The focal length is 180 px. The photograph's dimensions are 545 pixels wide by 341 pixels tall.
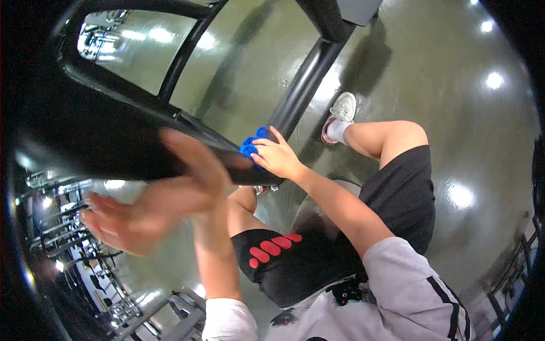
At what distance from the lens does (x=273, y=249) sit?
370mm

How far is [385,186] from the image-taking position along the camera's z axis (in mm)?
318

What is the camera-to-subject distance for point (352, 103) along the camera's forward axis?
62.9 centimetres

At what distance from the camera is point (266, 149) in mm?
428

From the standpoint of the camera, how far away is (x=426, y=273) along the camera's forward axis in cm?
13.2

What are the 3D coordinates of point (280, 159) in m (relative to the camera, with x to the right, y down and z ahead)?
(0.002, -0.049, 0.416)

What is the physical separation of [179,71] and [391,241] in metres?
0.912

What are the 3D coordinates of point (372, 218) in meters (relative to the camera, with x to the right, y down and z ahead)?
(0.147, 0.062, 0.246)

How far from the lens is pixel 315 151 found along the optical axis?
75.9cm

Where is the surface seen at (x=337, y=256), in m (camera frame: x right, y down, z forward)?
(0.128, 0.169, 0.345)

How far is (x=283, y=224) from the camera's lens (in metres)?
0.838

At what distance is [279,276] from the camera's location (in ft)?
1.149

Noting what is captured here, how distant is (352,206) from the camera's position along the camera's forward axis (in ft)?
0.907
